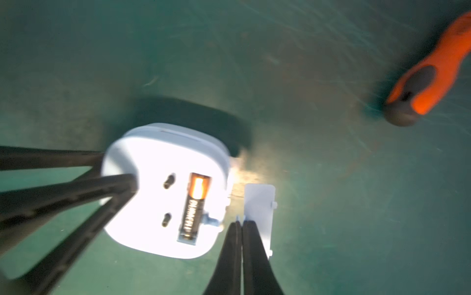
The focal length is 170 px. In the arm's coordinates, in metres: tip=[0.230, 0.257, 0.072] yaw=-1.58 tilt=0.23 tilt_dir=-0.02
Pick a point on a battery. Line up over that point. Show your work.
Battery: at (194, 204)
Spot straight below the gripper: (241, 179)
Offset right in the picture ≈ -0.034 m
Offset up in the picture ≈ 0.002 m
Picture right, in the arm's axes = (cos(yaw), sin(yaw)) = (cos(-1.58), sin(-1.58)) = (-0.009, -1.000)
Picture up, in the arm's axes = (-sin(yaw), cos(yaw)) = (1.000, -0.009)
Move = offset right · picture right + offset up · picture up = -0.034 · (-0.009, -1.000) + 0.002 · (1.000, -0.009) = (0.002, 0.034) m
Target = tip + move = (0.230, 0.257) + (0.002, 0.034) = (0.232, 0.291) m
Length of the move = √(0.002² + 0.034²) = 0.034 m
Lined up before moving (within 0.02 m)? 0.034 ≥ 0.02, so no
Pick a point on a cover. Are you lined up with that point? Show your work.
Cover: at (260, 204)
Spot straight below the gripper: (241, 179)
Offset right in the picture ≈ 0.009 m
Offset up in the picture ≈ 0.016 m, after correcting for the viewing angle (in raw pixels, the point is below the landing spot)
Picture right, in the arm's axes = (cos(yaw), sin(yaw)) = (cos(-1.58), sin(-1.58)) = (-0.009, -1.000)
Picture up, in the arm's axes = (-sin(yaw), cos(yaw)) = (1.000, -0.009)
Move = offset right · picture right + offset up · picture up = 0.009 · (-0.009, -1.000) + 0.016 · (1.000, -0.009) = (0.016, -0.009) m
Target = tip + move = (0.230, 0.257) + (0.016, -0.009) = (0.246, 0.248) m
Length of the move = √(0.016² + (-0.009)²) = 0.018 m
Lined up (within 0.02 m)? 0.018 < 0.02, so yes
